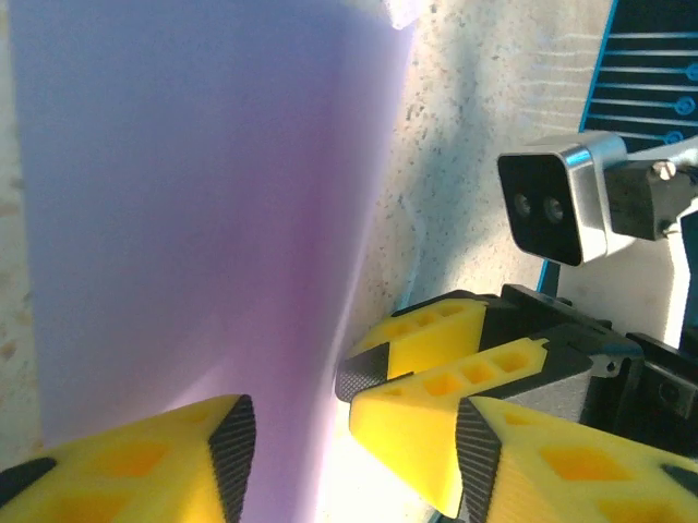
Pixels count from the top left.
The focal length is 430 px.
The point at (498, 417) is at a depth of 7.7 centimetres.
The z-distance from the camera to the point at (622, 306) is 16.2 centimetres.
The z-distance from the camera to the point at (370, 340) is 16.4 centimetres.
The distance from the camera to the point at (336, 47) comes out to 11.3 centimetres.
